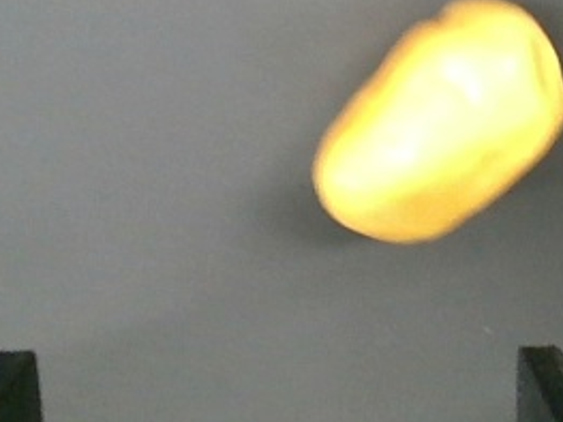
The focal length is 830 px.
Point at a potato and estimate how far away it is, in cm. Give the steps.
Location: (446, 118)
Opposite edges: (342, 226), (541, 28)
Span in the image = √((541 - 342)² + (226 - 28)²) = 281 px
Actual span ≈ 9.4 cm
Distance = focal length × actual span / span in the image = 830 × 9.4 / 281 = 27.8 cm
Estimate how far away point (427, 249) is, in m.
0.33
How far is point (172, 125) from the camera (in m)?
0.31
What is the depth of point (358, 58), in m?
0.31
